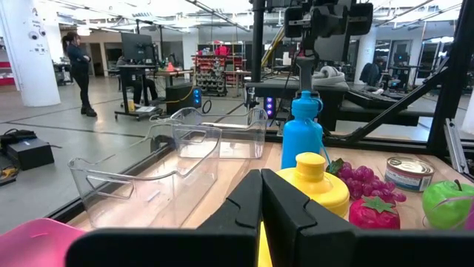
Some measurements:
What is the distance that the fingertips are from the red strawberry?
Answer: 27.7 centimeters
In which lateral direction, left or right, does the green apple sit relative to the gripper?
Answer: Right
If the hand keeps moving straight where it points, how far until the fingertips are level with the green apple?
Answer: 18.6 centimeters
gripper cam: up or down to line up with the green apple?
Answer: Down
